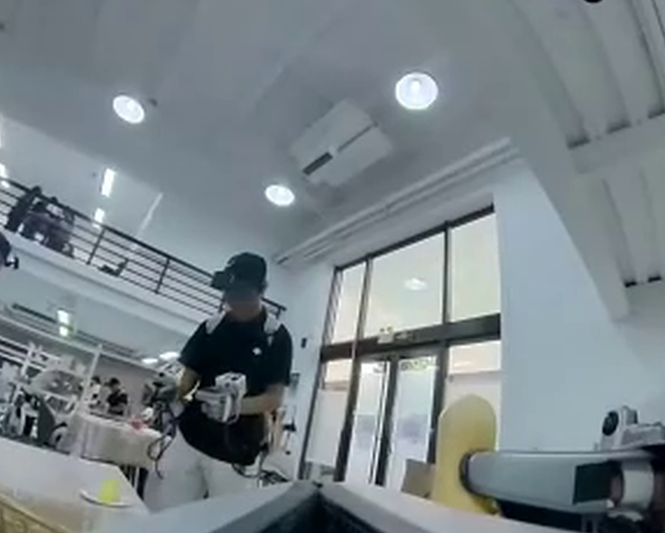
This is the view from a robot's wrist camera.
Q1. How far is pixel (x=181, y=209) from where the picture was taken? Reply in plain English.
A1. Somewhere near 6.40 m.

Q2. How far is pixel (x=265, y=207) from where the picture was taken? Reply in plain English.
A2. Somewhere near 6.77 m.

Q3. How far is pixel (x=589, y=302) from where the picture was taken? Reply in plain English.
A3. Somewhere near 3.04 m.

